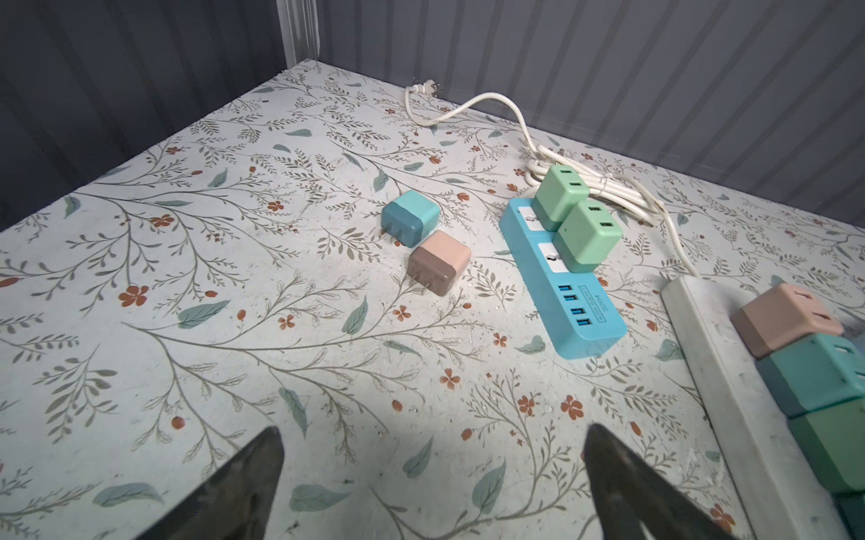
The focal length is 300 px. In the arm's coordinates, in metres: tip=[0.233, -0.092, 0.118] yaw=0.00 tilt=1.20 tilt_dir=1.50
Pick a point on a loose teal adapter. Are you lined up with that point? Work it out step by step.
Loose teal adapter: at (411, 217)
Where the gripper would land if lowered vertically: (397, 498)
Error right in the picture: about -0.002 m
Error up in the picture: about 0.199 m
Picture right, in the arm's axes = (cos(yaw), sin(yaw)) = (cos(0.00), sin(0.00)) = (1.000, 0.000)
Picture up, in the arm's axes = (-sin(yaw), cos(yaw)) = (0.000, 1.000)
Move = error right * picture right + error up * picture up = -0.002 * (1.000, 0.000) + 0.199 * (0.000, 1.000) = (-0.002, 0.199) m
Target = tip + move = (0.233, -0.092) + (-0.002, 0.199) = (0.231, 0.107) m
Length of the move = sqrt((-0.002)^2 + 0.199^2) = 0.199 m
Lined up (within 0.02 m)? 0.199 >= 0.02, so no
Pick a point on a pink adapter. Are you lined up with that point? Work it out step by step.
Pink adapter: at (440, 262)
Where the gripper would land if lowered vertically: (397, 498)
Error right in the picture: about 0.024 m
Error up in the picture: about 0.150 m
Picture right, in the arm's axes = (cos(yaw), sin(yaw)) = (cos(0.00), sin(0.00)) = (1.000, 0.000)
Picture up, in the arm's axes = (-sin(yaw), cos(yaw)) = (0.000, 1.000)
Move = error right * picture right + error up * picture up = 0.024 * (1.000, 0.000) + 0.150 * (0.000, 1.000) = (0.024, 0.150) m
Target = tip + move = (0.233, -0.092) + (0.024, 0.150) = (0.257, 0.058) m
Length of the move = sqrt(0.024^2 + 0.150^2) = 0.152 m
Lined up (within 0.02 m)? 0.152 >= 0.02, so no
